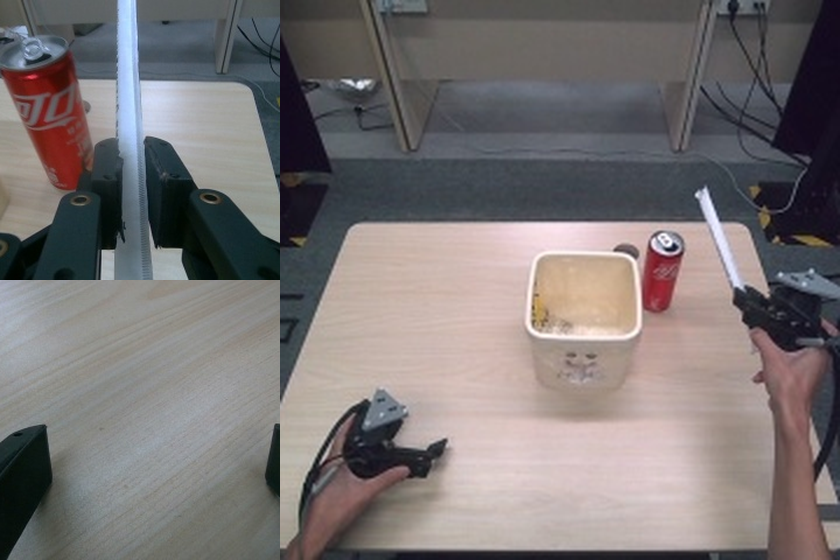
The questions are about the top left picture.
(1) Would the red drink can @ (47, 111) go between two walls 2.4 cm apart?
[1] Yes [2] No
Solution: 2
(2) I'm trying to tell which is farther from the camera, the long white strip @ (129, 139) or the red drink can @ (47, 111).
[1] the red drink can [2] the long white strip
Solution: 1
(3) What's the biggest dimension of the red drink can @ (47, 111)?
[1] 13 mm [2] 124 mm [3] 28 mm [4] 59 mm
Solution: 2
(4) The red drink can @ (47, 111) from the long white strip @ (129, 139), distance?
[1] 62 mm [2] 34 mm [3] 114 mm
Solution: 3
